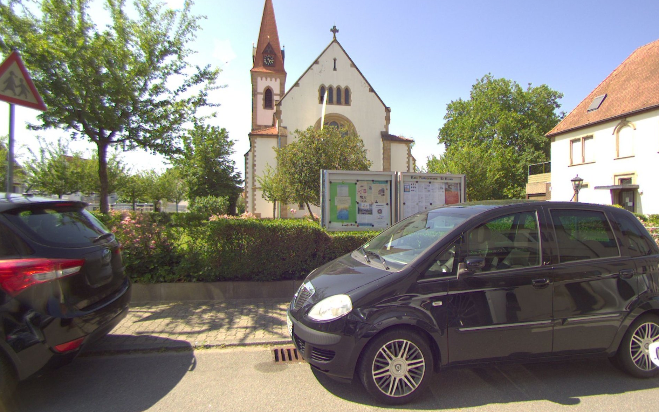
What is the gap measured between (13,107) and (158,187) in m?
28.6

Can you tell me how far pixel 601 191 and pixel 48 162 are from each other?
34.9 meters

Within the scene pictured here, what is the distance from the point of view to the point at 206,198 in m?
33.4

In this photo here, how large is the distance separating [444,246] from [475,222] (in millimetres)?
396

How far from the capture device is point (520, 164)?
39.5m

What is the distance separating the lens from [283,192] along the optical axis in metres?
15.0

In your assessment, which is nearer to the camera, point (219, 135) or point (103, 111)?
point (103, 111)

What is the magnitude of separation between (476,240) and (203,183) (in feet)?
127

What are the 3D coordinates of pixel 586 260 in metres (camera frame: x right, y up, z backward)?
(2.35, -0.48, -3.13)

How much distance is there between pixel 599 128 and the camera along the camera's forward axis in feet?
80.3

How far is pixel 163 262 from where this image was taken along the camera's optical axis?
18.4 feet

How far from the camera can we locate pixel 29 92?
5106mm

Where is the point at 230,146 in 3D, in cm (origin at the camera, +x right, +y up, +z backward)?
(-1253, 716, -4379)

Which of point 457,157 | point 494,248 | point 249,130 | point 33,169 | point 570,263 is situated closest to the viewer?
point 570,263

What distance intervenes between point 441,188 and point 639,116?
23807mm

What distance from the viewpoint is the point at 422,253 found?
2766mm

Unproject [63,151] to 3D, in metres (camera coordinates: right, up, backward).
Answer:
(-14.90, 2.90, -19.41)

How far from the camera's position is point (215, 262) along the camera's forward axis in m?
5.67

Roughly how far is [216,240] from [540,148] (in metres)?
45.3

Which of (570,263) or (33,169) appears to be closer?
(570,263)

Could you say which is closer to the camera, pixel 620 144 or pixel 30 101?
pixel 30 101

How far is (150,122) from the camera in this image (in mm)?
6344

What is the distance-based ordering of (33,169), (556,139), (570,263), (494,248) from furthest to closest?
(556,139), (33,169), (494,248), (570,263)
